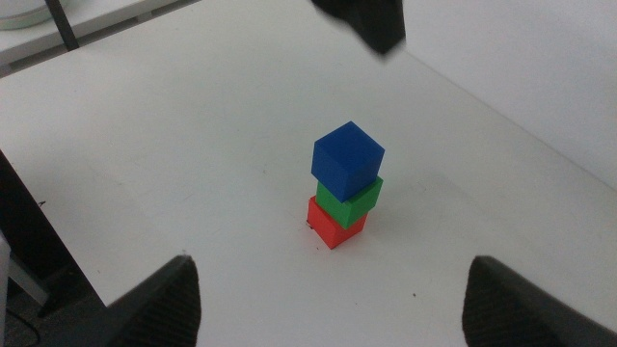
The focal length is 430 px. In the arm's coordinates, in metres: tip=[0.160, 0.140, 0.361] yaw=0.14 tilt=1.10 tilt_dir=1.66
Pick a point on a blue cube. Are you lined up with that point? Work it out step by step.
Blue cube: at (348, 153)
Going straight down, the gripper lands: below the picture
Offset right in the picture ≈ 0.051 m
Offset up in the picture ≈ 0.247 m
Picture right, in the arm's axes = (cos(yaw), sin(yaw)) = (cos(0.14), sin(0.14)) = (0.990, 0.140)
Picture up, in the arm's axes = (-sin(yaw), cos(yaw)) = (-0.140, 0.990)
Move = offset right · picture right + offset up · picture up = 0.051 · (0.990, 0.140) + 0.247 · (-0.140, 0.990) = (0.016, 0.252) m
Target = tip + move = (0.160, 0.140) + (0.016, 0.252) = (0.176, 0.392) m
Length of the move = √(0.016² + 0.252²) = 0.253 m
Lined up (within 0.02 m)? 0.253 ≥ 0.02, so no
